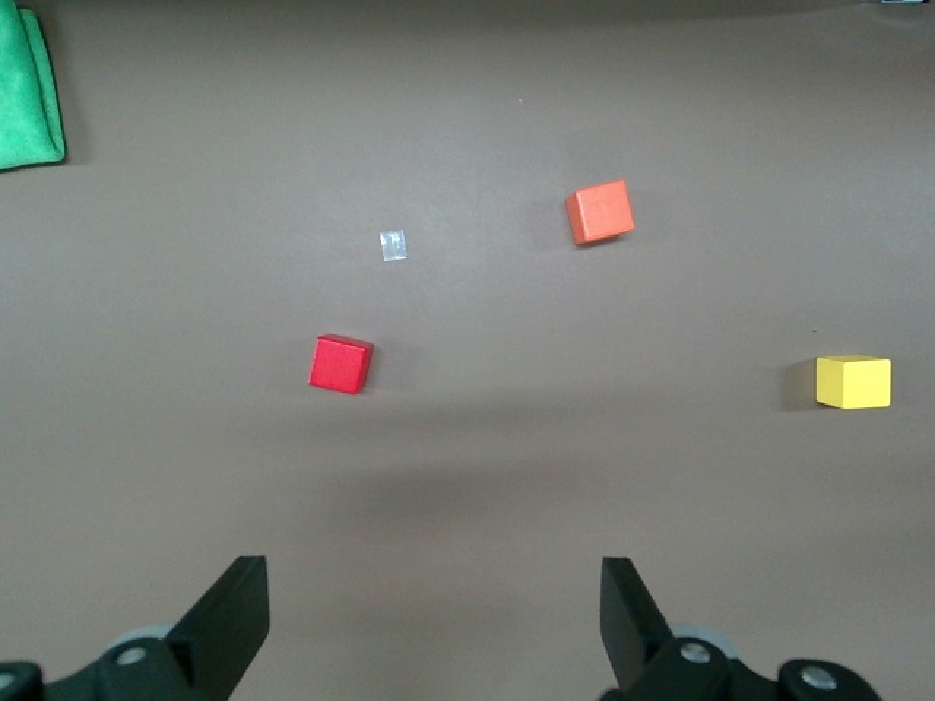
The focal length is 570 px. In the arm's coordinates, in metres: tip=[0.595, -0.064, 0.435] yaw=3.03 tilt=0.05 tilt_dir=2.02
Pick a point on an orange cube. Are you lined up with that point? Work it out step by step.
Orange cube: pixel (601, 213)
Spot straight below the gripper: (451, 361)
Offset right in the image ≈ 0.149 m
Offset up in the image ≈ 0.145 m
Image right, in the arm's axes = (cos(yaw), sin(yaw)) = (cos(3.03), sin(3.03)) = (-0.994, 0.111)
Image up, in the arm's axes = (-sin(yaw), cos(yaw)) = (-0.111, -0.994)
Move = offset right × image right + offset up × image up = 0.149 × (-0.994, 0.111) + 0.145 × (-0.111, -0.994) = (-0.164, -0.128) m
Goal = tip + move = (0.595, -0.064) + (-0.164, -0.128) = (0.431, -0.192) m
Length of the move = √((-0.164)² + (-0.128)²) = 0.208 m
Lined up (within 0.02 m)? 0.208 ≥ 0.02, so no
